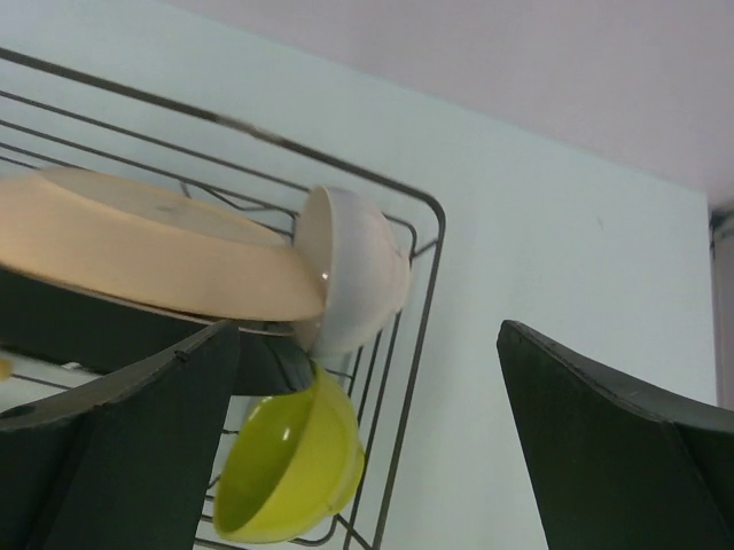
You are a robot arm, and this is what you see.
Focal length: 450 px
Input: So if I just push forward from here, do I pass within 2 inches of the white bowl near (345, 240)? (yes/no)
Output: no
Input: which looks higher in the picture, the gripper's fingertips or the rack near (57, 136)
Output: the rack near (57, 136)
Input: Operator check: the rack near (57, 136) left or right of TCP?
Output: left
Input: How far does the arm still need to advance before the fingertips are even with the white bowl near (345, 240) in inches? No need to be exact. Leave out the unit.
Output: 4
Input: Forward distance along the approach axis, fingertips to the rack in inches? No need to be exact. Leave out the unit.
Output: 10
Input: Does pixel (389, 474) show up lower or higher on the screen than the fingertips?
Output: lower
